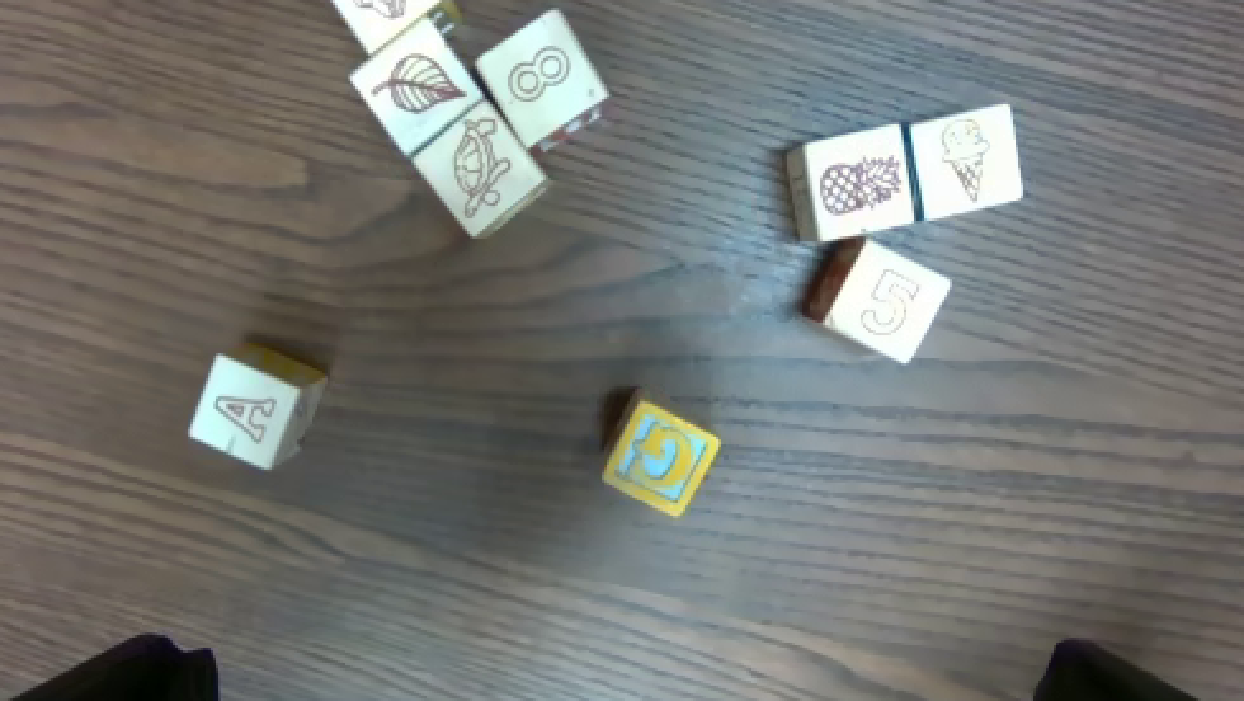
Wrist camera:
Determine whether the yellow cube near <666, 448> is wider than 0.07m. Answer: No
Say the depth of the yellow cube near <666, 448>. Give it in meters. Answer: 0.265m
